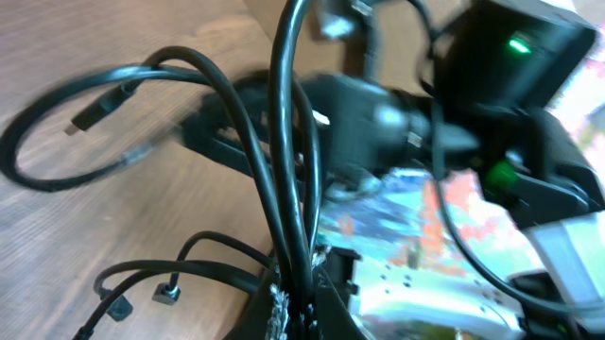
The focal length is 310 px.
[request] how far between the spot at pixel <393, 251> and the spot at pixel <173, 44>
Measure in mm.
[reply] around 965 mm
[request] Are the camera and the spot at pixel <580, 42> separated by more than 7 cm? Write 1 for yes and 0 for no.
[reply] 1
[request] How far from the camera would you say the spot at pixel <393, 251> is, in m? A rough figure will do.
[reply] around 1.12 m
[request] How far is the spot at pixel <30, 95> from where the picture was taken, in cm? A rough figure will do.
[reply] around 33 cm
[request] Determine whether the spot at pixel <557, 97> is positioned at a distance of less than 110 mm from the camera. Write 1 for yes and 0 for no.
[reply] 0
